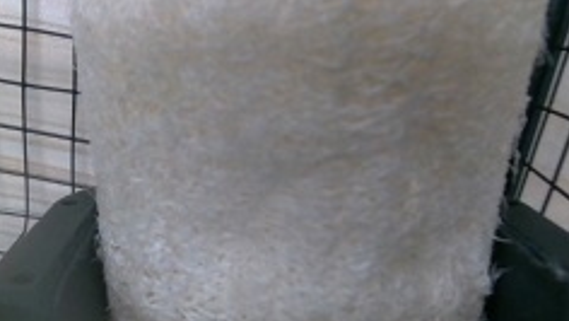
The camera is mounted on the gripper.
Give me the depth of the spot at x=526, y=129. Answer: 132mm
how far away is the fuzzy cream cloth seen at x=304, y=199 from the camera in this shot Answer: 58mm
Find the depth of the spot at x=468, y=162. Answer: 63mm
